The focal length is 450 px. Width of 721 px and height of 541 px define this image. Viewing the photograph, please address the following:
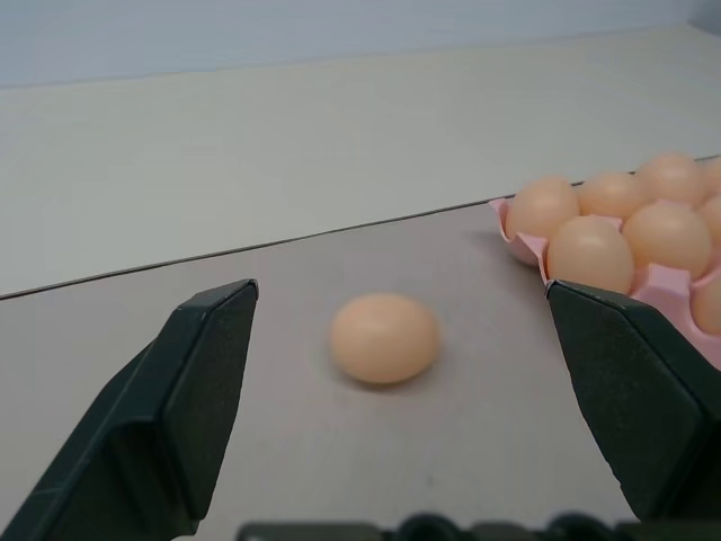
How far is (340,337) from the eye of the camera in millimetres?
187

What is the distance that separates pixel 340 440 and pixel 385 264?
114 millimetres

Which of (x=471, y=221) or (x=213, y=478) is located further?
(x=471, y=221)

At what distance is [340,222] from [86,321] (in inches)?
6.17

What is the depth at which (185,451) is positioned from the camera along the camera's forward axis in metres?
0.064

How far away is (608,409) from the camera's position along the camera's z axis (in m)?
0.080

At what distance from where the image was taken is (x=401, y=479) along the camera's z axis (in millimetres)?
165

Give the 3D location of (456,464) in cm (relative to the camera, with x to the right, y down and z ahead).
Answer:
(3.7, 7.4, 16.9)

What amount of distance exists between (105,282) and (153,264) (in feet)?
0.090

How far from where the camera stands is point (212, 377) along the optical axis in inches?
2.90

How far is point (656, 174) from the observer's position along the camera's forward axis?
0.263 m

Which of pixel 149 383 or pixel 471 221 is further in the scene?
pixel 471 221

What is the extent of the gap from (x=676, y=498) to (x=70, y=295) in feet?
0.892

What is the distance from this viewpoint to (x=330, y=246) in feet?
0.904

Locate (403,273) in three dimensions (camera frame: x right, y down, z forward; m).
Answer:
(0.024, 0.000, 0.256)

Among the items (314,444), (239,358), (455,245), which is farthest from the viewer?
(455,245)

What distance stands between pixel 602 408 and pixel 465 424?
0.108 metres

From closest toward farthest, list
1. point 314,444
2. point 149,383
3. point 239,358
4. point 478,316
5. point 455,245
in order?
point 149,383, point 239,358, point 314,444, point 478,316, point 455,245

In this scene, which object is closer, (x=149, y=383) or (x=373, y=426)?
(x=149, y=383)

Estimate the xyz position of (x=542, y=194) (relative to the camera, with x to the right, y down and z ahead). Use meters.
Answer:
(0.100, -0.043, 0.244)

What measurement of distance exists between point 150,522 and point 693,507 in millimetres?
77

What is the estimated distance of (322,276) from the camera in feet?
0.829

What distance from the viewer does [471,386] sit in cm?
19.7
